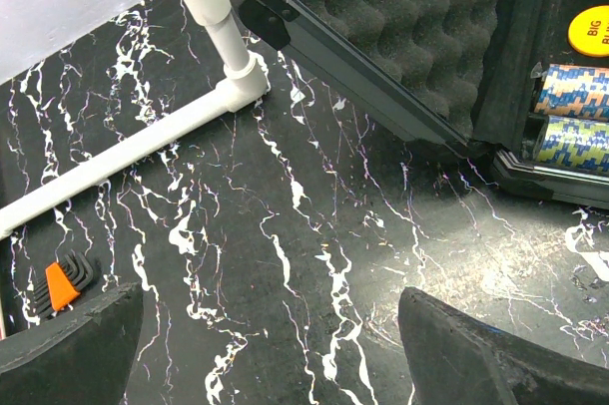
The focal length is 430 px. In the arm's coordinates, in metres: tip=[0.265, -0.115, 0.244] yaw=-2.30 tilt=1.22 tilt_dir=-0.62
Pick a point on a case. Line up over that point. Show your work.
Case: at (431, 62)
Going straight down, the gripper lands at: (353, 351)
Offset right in the image ≈ 0.079 m
Offset up in the image ≈ 0.189 m
Image right, in the arm's axes = (cos(yaw), sin(yaw)) = (cos(-2.30), sin(-2.30)) = (-0.666, -0.746)
Image up, in the arm's axes = (-sin(yaw), cos(yaw)) = (0.746, -0.666)
Move = offset right × image right + offset up × image up = 0.079 × (-0.666, -0.746) + 0.189 × (0.746, -0.666) = (0.088, -0.185) m
New position = tip + move = (0.265, -0.115) + (0.088, -0.185) = (0.353, -0.300) m
Length of the move = √(0.088² + (-0.185)²) = 0.205 m
Already lined up (within 0.02 m)? 0.205 ≥ 0.02, so no
